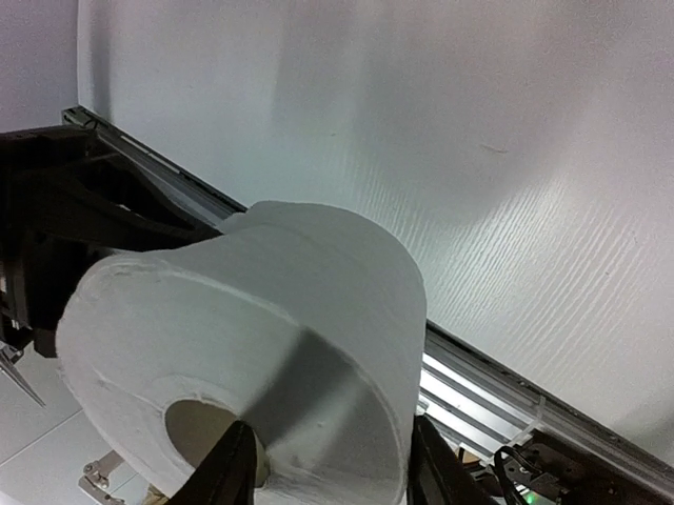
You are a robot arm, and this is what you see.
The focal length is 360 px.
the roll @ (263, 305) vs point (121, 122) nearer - the roll @ (263, 305)
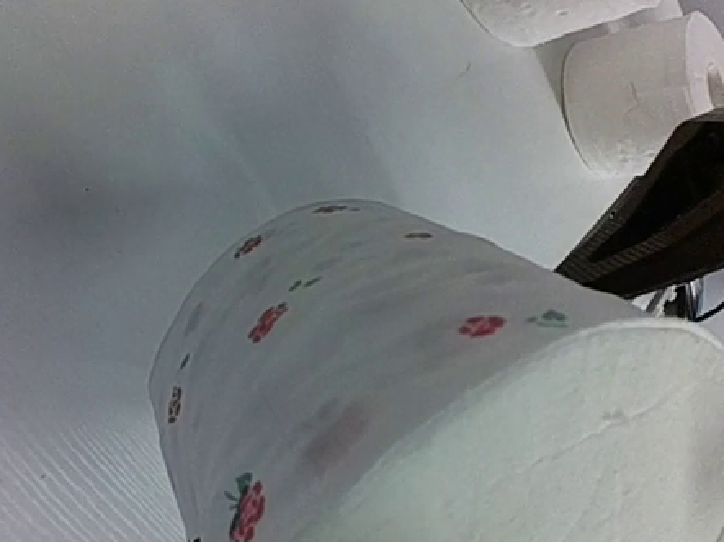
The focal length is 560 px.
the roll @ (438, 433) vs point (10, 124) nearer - the roll @ (438, 433)
